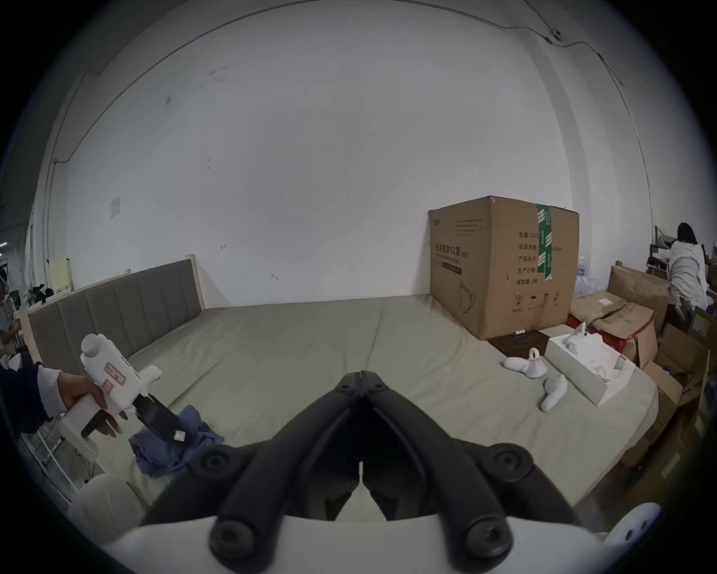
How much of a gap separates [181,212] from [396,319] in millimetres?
1548

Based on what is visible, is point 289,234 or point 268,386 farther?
point 289,234

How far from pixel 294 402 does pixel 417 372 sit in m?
0.332

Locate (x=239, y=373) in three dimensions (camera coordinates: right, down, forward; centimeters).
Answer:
(-36.7, 26.4, 55.6)

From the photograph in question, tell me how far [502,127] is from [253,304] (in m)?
2.087

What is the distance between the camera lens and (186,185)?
1.029 meters

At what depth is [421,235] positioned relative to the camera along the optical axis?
117.9 centimetres

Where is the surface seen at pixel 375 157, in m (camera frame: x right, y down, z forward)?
(0.100, -0.734, 1.056)

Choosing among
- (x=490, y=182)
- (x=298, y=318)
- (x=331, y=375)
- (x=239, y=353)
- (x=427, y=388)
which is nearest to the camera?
(x=427, y=388)

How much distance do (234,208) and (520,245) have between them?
1446 millimetres

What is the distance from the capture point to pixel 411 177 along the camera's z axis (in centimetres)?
108.9

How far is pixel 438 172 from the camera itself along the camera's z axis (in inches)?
42.56

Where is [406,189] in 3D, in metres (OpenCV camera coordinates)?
(0.272, -0.558, 1.107)

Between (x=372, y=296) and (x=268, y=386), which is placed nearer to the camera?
(x=268, y=386)

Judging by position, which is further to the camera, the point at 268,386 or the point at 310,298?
the point at 310,298

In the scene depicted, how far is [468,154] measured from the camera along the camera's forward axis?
1.043 metres

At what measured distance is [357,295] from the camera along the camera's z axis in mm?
1256

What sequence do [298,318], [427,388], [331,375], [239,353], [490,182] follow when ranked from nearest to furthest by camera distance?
[427,388]
[331,375]
[239,353]
[298,318]
[490,182]

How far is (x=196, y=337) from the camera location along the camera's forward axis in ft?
2.577

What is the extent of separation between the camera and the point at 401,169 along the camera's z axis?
1.075 metres

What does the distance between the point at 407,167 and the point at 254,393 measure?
1268 millimetres

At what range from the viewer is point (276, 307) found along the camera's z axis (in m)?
1.159

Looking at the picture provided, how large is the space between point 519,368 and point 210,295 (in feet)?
5.438
